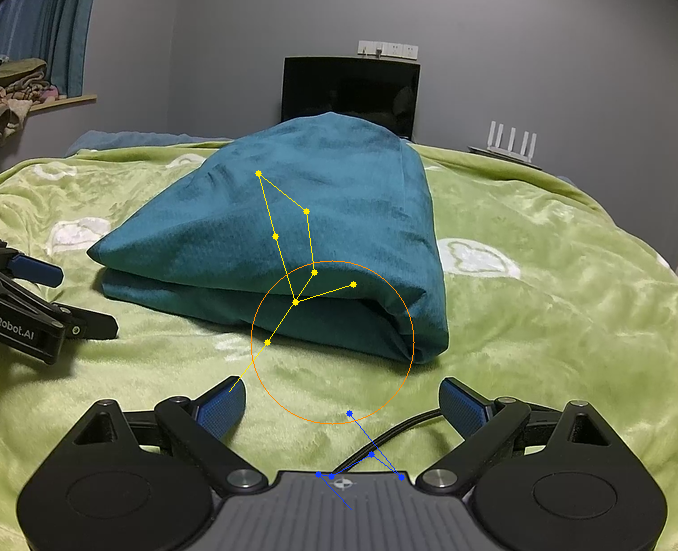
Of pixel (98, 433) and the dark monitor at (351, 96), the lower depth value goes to pixel (98, 433).
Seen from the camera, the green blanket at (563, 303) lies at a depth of 27.5 cm.
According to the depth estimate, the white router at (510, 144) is 165.4 cm from the camera.
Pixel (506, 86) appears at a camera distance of 153.8 cm.
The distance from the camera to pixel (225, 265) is 22.4 cm.
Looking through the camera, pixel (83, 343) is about 17.5 cm away.
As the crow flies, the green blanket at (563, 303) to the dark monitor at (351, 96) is 177.6 cm.
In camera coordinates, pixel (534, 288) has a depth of 29.2 cm.
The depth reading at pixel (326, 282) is 21.5 cm.
